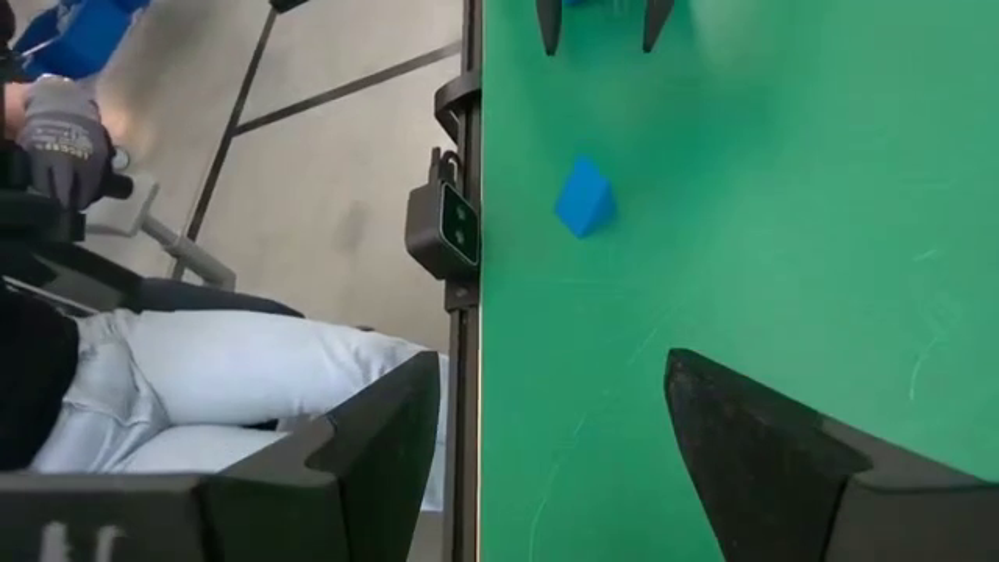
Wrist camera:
(1) Check whether the block measures more than 2 cm from side to side. Answer yes or no.
Solution: yes
(2) How far does the camera sit from the block in centimeters? No need to be exact. Digits only.
Solution: 30
